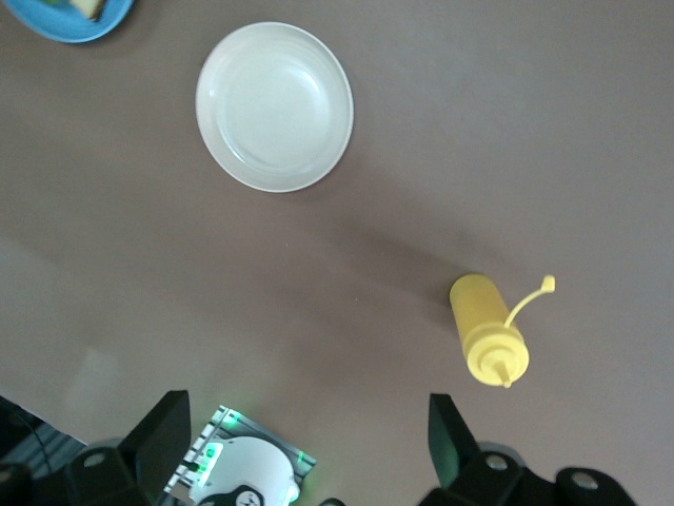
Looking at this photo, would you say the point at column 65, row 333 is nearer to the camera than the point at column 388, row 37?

no

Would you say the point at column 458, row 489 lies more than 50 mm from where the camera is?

yes

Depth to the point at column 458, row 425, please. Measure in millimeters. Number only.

124

